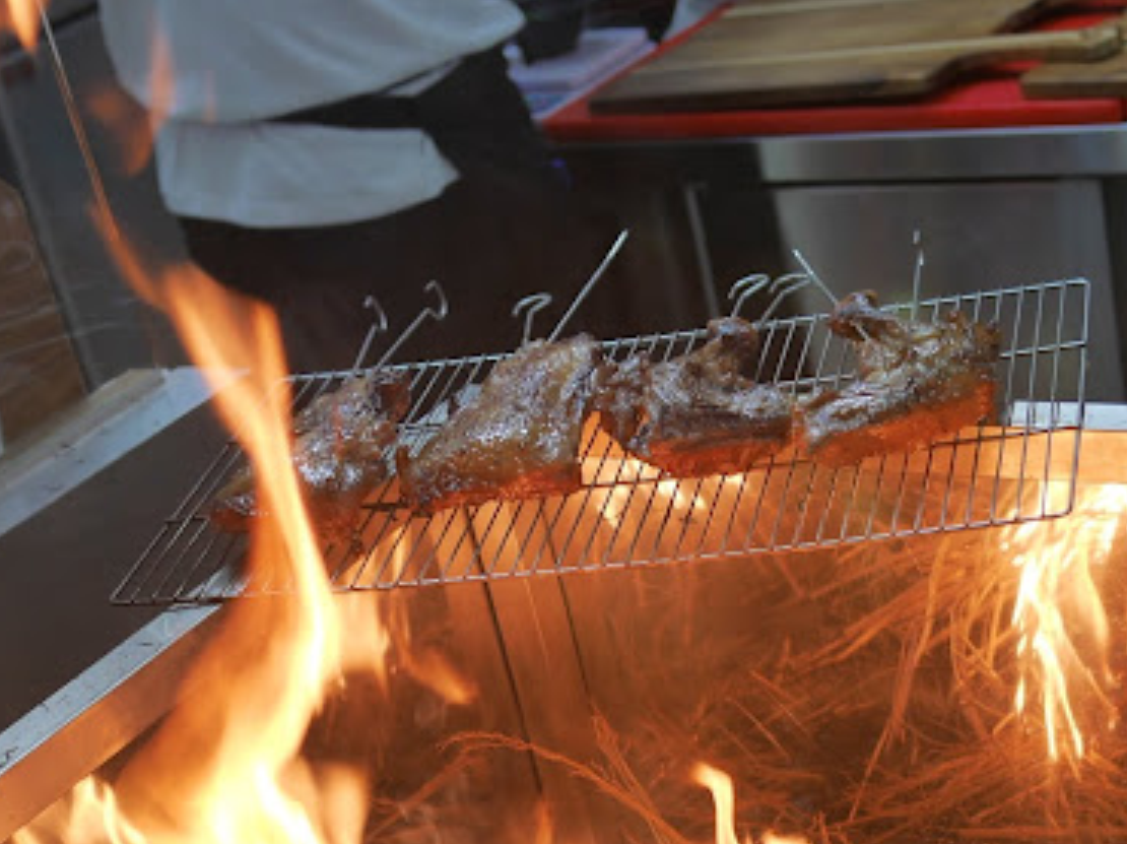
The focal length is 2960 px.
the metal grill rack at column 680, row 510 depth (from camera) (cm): 237.7
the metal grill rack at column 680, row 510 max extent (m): 0.784
